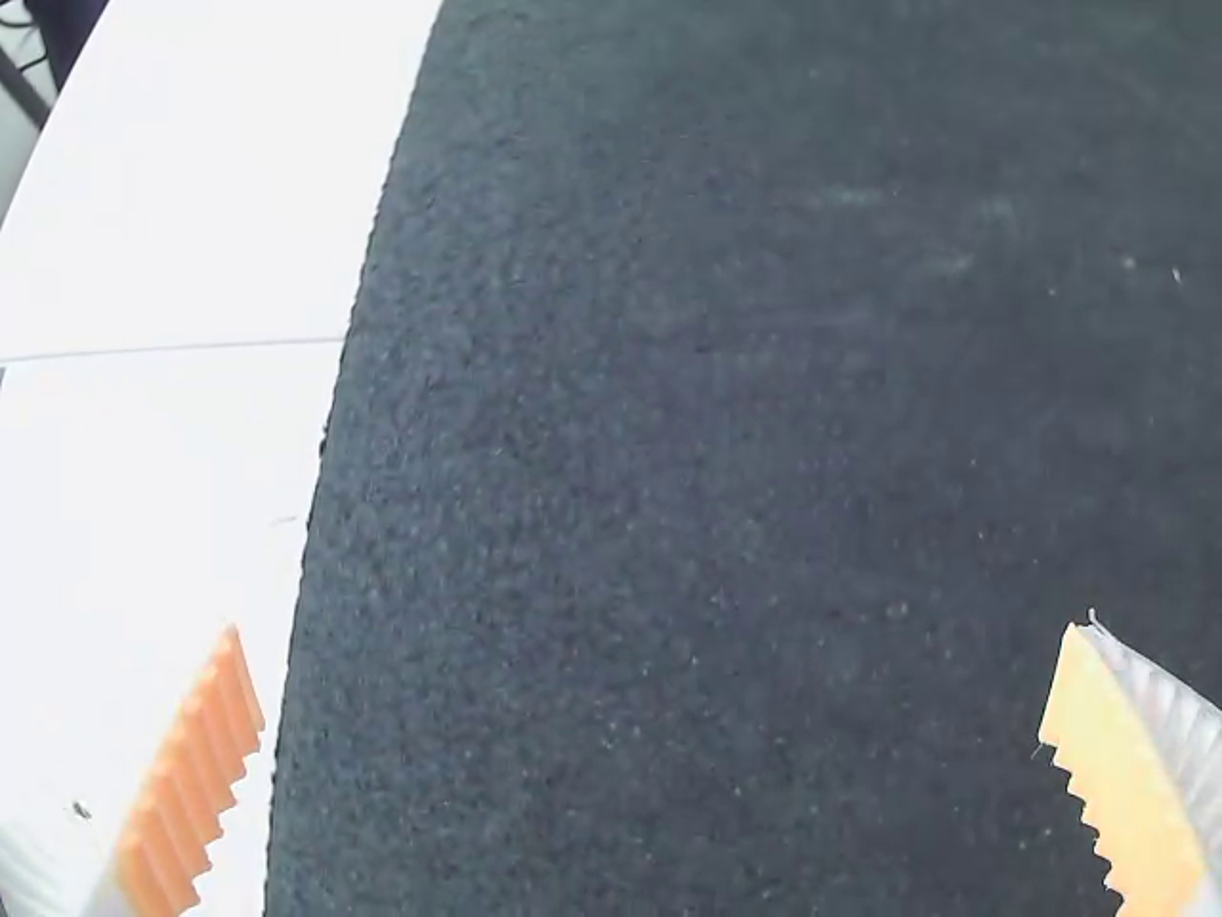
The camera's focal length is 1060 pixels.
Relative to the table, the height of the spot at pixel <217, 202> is 0.0 centimetres.
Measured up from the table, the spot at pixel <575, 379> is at 1.8 centimetres.
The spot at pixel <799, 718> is 1.6 centimetres above the table.
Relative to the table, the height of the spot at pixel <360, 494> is 1.7 centimetres.
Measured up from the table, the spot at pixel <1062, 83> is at 2.0 centimetres.
